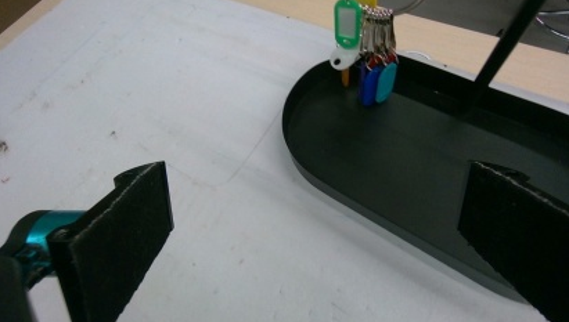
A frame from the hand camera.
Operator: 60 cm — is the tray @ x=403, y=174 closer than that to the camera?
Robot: yes
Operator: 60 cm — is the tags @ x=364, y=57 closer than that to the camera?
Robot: yes
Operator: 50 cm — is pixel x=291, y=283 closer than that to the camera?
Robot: yes
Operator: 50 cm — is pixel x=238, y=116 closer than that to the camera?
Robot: yes
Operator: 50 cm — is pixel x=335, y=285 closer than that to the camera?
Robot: yes
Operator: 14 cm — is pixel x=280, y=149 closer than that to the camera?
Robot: no
